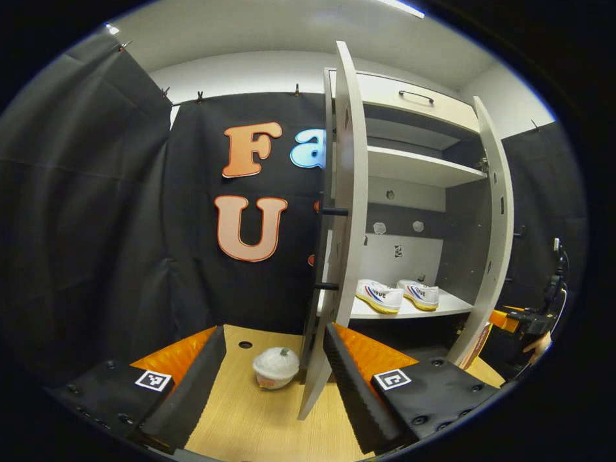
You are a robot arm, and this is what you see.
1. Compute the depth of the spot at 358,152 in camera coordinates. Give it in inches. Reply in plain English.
From the lens, the spot at 358,152 is about 7.7 in away.
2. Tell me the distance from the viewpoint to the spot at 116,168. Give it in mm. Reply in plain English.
The camera sees the spot at 116,168 at a depth of 466 mm.
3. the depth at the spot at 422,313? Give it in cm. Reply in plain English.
Relative to the camera, the spot at 422,313 sits at a depth of 46.2 cm.
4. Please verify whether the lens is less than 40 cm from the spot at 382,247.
No.
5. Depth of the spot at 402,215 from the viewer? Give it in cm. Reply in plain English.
The distance from the camera to the spot at 402,215 is 74.7 cm.
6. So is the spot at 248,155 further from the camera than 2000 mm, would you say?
No.
